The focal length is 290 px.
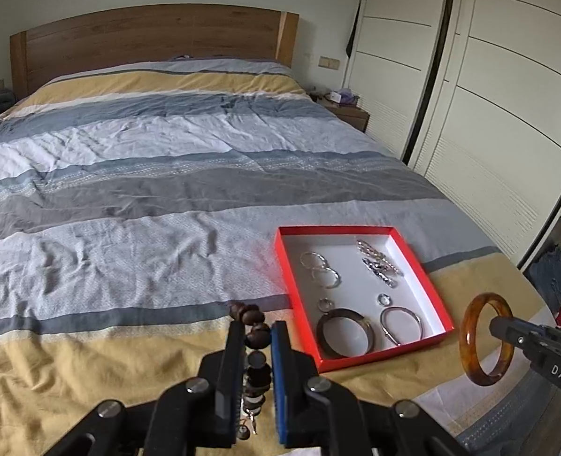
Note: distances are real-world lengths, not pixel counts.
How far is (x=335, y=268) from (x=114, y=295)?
0.304 m

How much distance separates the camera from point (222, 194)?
0.515 metres

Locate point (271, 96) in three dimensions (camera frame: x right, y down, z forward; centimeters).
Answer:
(-3.4, -63.5, 129.1)

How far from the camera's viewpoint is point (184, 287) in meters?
0.340

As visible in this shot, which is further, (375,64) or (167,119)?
(375,64)

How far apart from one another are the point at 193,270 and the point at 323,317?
178 millimetres

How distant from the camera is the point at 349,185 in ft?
2.043

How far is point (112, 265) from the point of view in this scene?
0.338m

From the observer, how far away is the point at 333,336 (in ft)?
1.061

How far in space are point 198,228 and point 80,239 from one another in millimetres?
190

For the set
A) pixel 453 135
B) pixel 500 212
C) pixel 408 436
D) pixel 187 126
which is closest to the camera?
pixel 408 436

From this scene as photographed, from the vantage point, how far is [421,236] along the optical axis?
1.689 feet

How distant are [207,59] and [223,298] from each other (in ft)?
5.004

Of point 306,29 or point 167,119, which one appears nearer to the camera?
point 167,119

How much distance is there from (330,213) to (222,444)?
1.551 ft

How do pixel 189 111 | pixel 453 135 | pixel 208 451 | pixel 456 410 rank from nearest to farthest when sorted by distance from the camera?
pixel 208 451 → pixel 456 410 → pixel 189 111 → pixel 453 135

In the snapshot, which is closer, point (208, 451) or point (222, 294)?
point (208, 451)

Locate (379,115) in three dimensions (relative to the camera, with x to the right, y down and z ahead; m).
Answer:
(0.663, -0.755, 1.751)

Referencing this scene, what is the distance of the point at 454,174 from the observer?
1.291 meters

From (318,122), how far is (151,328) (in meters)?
0.933

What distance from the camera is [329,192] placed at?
0.577 m

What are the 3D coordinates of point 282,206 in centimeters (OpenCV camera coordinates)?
(0.3, -3.8, 50.6)

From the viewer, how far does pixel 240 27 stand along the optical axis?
1.480m
